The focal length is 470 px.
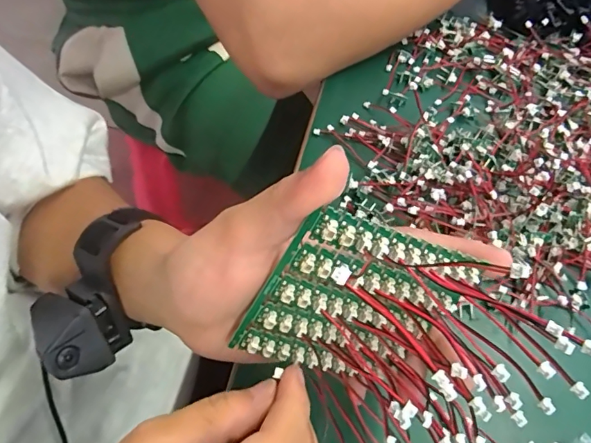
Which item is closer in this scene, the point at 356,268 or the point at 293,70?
the point at 356,268

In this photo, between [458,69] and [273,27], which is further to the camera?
[458,69]

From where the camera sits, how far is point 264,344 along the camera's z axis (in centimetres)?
21.1

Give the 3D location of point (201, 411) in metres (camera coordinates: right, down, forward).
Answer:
(-0.037, 0.075, 0.184)

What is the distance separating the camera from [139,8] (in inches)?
22.52

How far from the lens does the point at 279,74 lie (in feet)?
1.23

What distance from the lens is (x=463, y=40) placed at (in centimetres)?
41.4

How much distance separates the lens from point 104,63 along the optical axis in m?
0.57

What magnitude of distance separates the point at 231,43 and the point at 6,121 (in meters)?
0.18

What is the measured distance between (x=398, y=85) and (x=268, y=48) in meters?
0.12

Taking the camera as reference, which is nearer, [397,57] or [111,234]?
[111,234]

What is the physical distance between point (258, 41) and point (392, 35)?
11.3 centimetres

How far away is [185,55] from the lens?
58.9cm

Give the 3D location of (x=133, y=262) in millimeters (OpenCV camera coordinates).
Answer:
(-81, 21, 233)

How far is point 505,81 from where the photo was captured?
389 mm

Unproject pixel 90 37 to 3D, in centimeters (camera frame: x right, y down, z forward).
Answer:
(-26.1, -23.4, 59.2)

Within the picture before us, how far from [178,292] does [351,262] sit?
7.6 cm

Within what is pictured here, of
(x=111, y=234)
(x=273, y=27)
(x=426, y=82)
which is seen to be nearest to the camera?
(x=111, y=234)

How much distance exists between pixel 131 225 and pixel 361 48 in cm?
23.8

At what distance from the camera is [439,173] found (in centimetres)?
33.0

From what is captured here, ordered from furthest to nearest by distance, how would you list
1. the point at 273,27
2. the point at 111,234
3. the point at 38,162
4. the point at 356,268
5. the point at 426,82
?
the point at 426,82 > the point at 273,27 > the point at 38,162 > the point at 111,234 > the point at 356,268

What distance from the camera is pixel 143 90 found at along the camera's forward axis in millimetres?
613

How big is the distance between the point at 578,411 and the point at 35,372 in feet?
1.18
